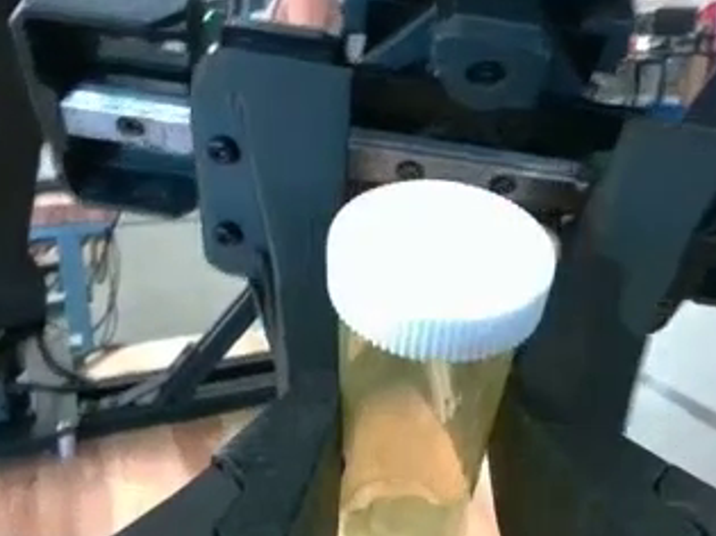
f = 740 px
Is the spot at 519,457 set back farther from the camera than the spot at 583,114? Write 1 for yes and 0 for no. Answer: 0
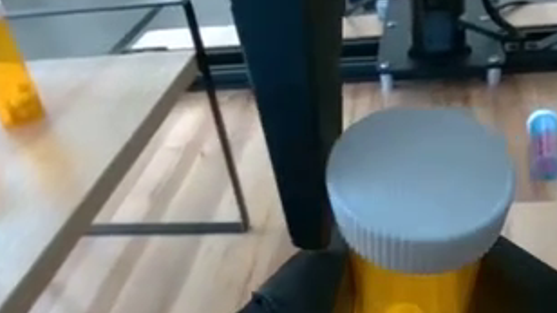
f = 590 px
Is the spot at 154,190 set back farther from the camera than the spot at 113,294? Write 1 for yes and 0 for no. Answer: 1
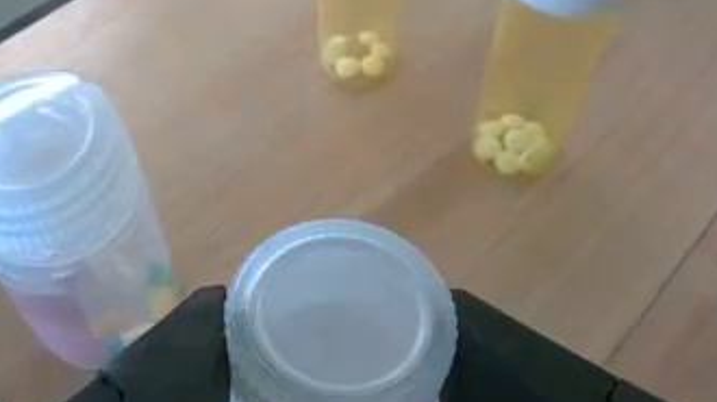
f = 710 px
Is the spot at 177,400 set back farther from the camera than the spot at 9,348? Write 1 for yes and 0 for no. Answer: 0
